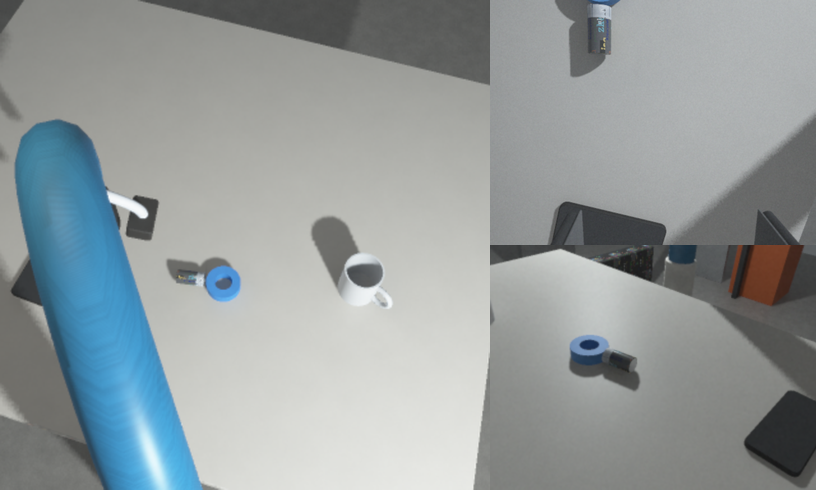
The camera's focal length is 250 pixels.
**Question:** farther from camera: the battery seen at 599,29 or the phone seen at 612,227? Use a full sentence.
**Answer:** Depth comparison of the battery seen at 599,29 and the phone seen at 612,227: the farther is the phone.

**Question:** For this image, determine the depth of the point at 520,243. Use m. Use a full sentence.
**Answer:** The distance from the camera to the point at 520,243 is 0.345m.

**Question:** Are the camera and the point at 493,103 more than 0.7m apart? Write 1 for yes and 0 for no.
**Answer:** 0

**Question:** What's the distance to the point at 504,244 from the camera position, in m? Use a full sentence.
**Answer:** Looking through the camera, the point at 504,244 is about 0.345m away.

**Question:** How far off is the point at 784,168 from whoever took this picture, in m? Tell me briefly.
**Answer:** The depth of the point at 784,168 is 0.327m.

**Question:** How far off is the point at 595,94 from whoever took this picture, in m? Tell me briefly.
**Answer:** From the lens, the point at 595,94 is about 0.303m away.

